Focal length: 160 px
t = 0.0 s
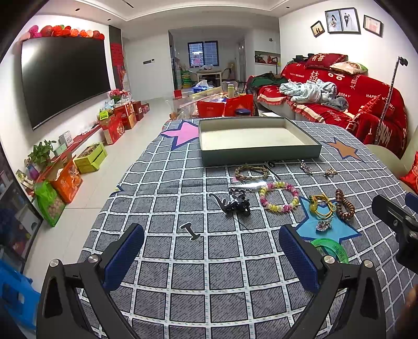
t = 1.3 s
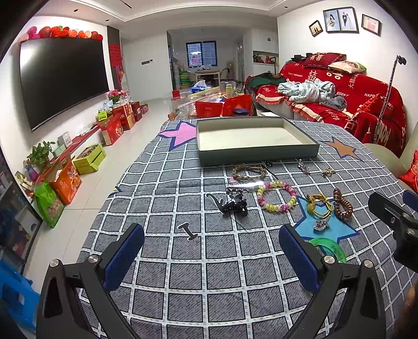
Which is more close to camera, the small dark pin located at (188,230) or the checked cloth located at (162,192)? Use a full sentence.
Between the small dark pin located at (188,230) and the checked cloth located at (162,192), the one closer to the camera is the small dark pin.
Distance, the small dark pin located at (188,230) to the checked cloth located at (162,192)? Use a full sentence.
The checked cloth located at (162,192) lies at a distance from the small dark pin located at (188,230) of about 0.095 metres.
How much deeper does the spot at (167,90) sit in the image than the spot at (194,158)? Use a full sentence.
In this image, the spot at (167,90) is behind the spot at (194,158) by roughly 3.798 metres.
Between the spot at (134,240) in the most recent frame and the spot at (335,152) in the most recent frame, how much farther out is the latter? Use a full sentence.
The range offset of the spot at (335,152) in the most recent frame beyond the spot at (134,240) in the most recent frame is 0.268 metres.
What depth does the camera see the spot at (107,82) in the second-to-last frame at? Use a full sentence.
The spot at (107,82) in the second-to-last frame has a depth from the camera of 2.073 metres.
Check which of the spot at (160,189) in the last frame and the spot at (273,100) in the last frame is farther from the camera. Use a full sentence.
Measured from the camera, the farther of the spot at (160,189) in the last frame and the spot at (273,100) in the last frame is the spot at (273,100) in the last frame.
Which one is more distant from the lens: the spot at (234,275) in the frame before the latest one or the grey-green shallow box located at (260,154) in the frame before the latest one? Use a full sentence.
Comparing the spot at (234,275) in the frame before the latest one with the grey-green shallow box located at (260,154) in the frame before the latest one, the object at greater depth is the grey-green shallow box located at (260,154) in the frame before the latest one.
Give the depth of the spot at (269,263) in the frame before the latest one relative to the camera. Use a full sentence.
Looking through the camera, the spot at (269,263) in the frame before the latest one is about 0.164 metres away.
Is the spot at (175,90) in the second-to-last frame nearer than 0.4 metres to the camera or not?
No
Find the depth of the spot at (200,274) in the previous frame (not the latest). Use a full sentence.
The depth at the spot at (200,274) in the previous frame (not the latest) is 0.161 metres.
